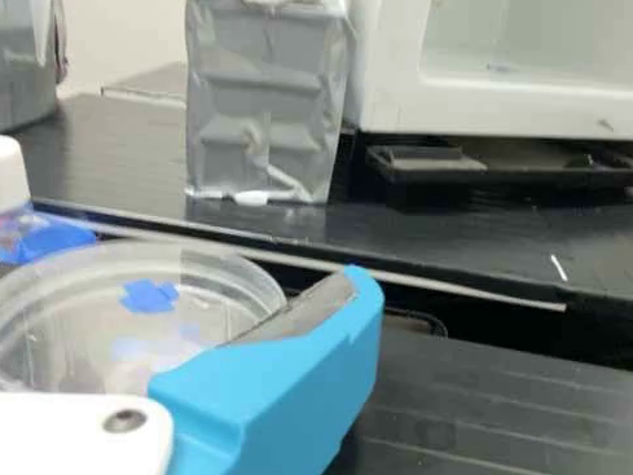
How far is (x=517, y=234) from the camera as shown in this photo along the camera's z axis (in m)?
0.335

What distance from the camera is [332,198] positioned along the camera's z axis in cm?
35.7

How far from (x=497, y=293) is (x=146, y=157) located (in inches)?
9.82

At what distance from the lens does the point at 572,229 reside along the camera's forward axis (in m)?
0.354

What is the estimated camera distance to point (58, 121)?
449 mm

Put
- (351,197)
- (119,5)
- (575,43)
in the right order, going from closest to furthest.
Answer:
(351,197), (575,43), (119,5)

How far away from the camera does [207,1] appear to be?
290mm

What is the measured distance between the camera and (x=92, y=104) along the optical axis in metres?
0.515

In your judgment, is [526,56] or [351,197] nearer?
[351,197]

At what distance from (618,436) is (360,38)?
0.828ft

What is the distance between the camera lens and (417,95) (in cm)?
35.9

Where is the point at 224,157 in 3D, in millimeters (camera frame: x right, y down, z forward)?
(-54, -47, 326)

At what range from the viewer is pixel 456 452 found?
163 millimetres

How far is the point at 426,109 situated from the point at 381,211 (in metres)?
0.078

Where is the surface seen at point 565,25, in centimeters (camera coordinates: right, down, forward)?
(25.9, -22.2, 59.1)

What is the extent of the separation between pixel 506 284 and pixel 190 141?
18.8cm

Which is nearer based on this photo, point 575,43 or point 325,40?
point 325,40

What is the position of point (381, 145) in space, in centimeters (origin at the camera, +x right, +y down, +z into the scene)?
(4.3, -6.2, 37.5)

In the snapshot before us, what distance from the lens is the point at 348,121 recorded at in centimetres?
36.1

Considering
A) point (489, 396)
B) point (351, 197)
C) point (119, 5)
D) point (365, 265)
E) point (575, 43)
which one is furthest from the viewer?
point (119, 5)

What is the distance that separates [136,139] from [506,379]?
0.330m

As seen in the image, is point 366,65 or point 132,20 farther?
point 132,20

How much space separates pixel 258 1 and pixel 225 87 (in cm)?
4.8
